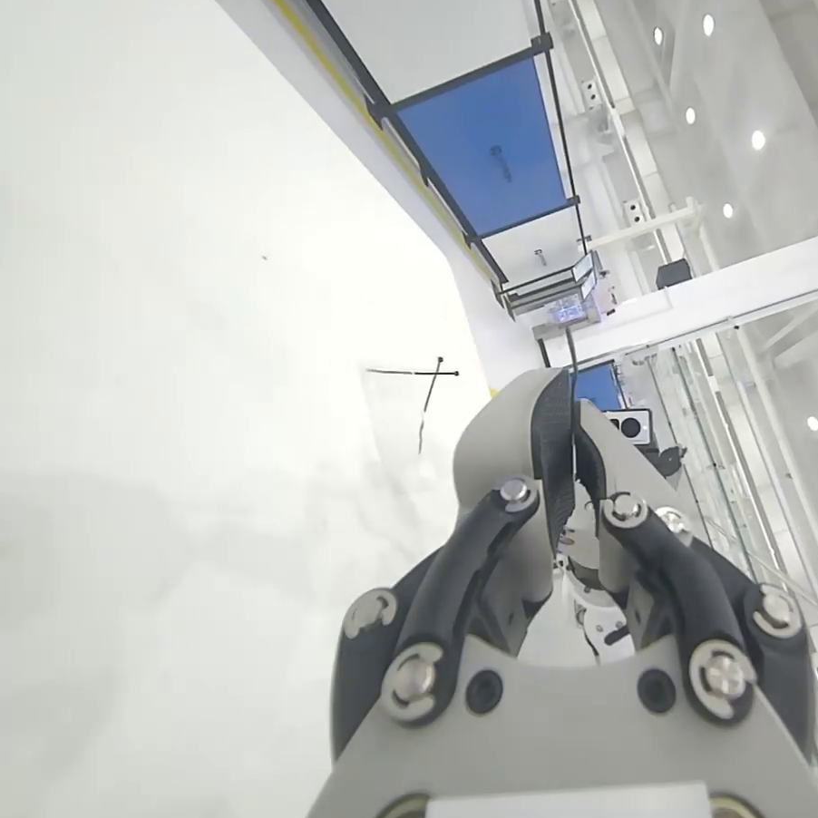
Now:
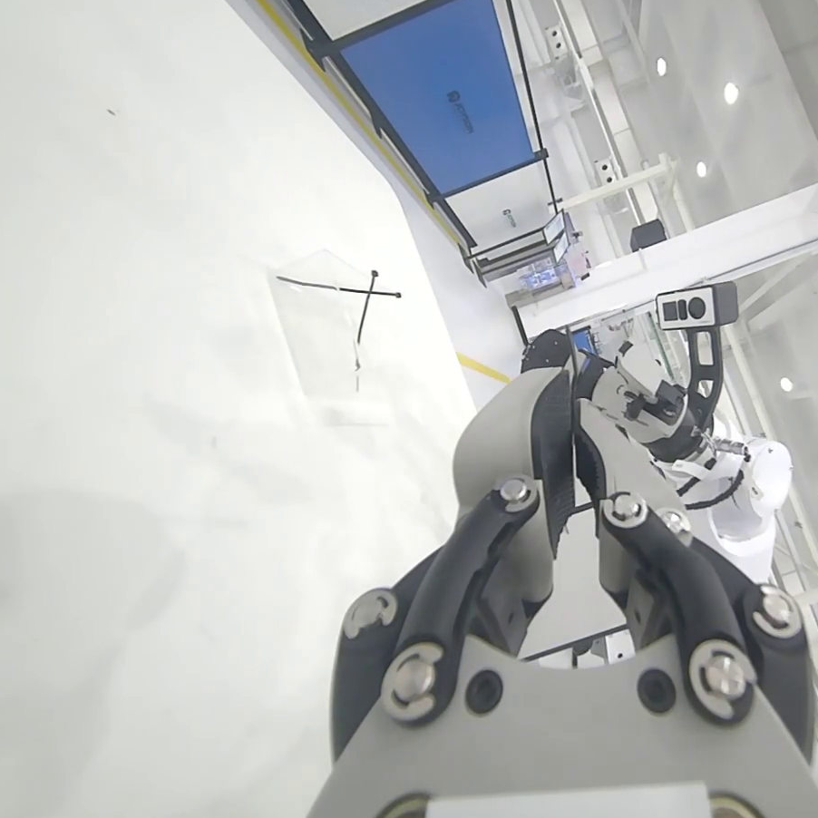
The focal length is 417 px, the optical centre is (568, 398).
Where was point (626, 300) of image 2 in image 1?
[650, 336]
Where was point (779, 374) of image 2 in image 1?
[806, 413]
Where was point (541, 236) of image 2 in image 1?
[570, 274]
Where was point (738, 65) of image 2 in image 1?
[765, 115]
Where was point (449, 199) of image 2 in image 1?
[485, 240]
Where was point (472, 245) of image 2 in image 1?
[504, 281]
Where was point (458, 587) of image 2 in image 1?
on the gripper
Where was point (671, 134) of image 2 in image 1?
[699, 179]
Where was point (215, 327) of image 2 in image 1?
[325, 413]
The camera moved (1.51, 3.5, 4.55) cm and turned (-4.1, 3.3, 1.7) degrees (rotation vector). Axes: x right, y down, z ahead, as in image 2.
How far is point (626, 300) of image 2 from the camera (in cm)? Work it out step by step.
Match in image 1: (650, 336)
Lens distortion: small
Without the rotation = (650, 336) rotated by (4.1, -3.3, -1.7) degrees = (624, 304)
Shift in y = 304 - 300 = 4 px, too small to triangulate
Estimated depth ~ 308.3 cm
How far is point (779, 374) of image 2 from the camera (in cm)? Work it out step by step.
Match in image 1: (806, 413)
Lens distortion: small
Without the rotation = (806, 413) rotated by (4.1, -3.3, -1.7) degrees = (775, 377)
Shift in x = 775 - 779 = -4 px, too small to triangulate
Estimated depth ~ 425.4 cm
